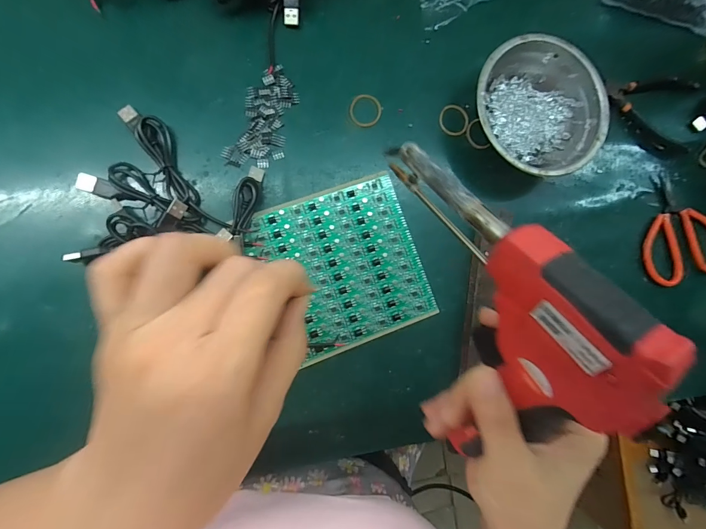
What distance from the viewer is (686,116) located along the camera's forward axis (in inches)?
14.71

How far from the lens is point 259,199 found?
0.306 metres

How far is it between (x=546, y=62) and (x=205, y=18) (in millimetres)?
320

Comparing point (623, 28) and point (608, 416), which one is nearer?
point (608, 416)

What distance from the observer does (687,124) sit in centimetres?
37.2

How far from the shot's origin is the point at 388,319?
0.317 m

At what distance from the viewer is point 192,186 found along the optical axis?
0.978ft

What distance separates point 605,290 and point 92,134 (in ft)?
1.206

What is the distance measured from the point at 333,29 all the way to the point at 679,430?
887 millimetres

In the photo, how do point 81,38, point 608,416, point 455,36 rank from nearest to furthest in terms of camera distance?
point 608,416
point 81,38
point 455,36

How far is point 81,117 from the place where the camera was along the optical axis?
0.925 ft

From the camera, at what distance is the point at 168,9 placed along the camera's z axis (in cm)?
31.0

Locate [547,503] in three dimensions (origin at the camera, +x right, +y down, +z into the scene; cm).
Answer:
(10.1, 12.5, 18.0)

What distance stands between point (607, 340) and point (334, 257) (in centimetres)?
21.9

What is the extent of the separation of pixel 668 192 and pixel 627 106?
101 millimetres

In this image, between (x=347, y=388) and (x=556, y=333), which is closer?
(x=556, y=333)

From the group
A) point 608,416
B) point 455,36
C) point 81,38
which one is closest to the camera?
point 608,416

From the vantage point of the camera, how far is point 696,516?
2.172 feet

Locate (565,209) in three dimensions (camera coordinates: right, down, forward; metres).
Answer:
(0.216, -0.056, 0.352)

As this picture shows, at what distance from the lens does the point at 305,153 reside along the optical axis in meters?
0.318

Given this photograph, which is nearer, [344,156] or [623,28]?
[344,156]

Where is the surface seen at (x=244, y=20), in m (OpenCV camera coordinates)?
(-0.099, -0.222, 0.315)

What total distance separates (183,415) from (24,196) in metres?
0.287
